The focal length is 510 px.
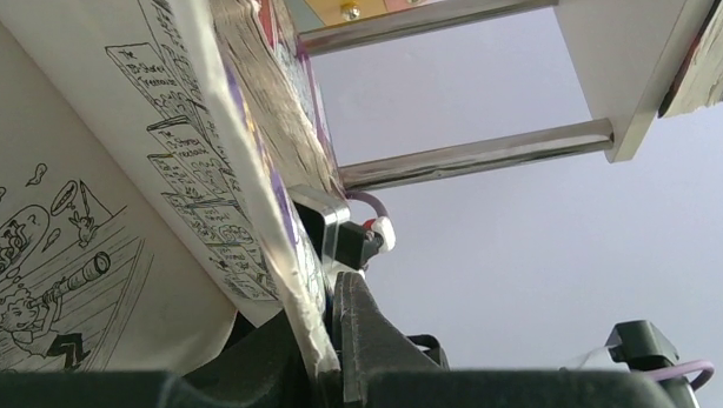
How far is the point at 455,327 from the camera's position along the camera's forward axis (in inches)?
32.97

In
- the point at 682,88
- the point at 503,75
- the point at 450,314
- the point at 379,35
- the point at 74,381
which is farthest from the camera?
the point at 450,314

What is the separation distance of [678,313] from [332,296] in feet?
2.819

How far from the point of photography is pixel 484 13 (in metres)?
0.474

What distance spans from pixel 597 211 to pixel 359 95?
0.410m

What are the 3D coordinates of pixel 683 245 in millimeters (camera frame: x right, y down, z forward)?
(493, 63, 779)

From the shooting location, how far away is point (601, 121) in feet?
1.282

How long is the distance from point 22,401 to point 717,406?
1031 millimetres

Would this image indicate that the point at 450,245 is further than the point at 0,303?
Yes

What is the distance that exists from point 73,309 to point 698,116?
852mm

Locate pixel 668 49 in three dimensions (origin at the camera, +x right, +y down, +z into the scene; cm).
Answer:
(17.1, -8.6, 28.6)

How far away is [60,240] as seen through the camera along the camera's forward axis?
0.467ft

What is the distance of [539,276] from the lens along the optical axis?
0.812m

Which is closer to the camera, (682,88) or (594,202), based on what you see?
(682,88)

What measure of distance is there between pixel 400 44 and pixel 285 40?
501 mm

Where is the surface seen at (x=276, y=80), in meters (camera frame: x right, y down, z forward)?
(-0.044, -0.063, 0.263)

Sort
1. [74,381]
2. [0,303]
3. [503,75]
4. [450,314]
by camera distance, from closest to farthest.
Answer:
[74,381] < [0,303] < [503,75] < [450,314]

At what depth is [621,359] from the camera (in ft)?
1.180

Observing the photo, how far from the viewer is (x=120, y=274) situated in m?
0.153

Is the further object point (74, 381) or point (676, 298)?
point (676, 298)

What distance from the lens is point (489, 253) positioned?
815mm

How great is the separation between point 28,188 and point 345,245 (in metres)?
0.170

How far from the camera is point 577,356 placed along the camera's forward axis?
81.7 centimetres
